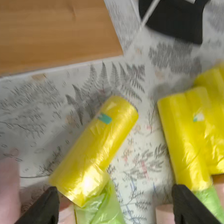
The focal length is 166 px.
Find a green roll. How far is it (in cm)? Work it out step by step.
Location: (99, 218)
Endpoints: (76, 223), (121, 211)
Apparent size = √((121 − 76)² + (223 − 211)²) = 47 px
Real size ≈ 4.9 cm
Distance from the camera = focal length × real size ÷ apparent size = 166 × 4.9 ÷ 47 = 17.3 cm
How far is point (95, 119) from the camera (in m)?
0.219
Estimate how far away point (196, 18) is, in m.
0.381
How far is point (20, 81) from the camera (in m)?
0.238
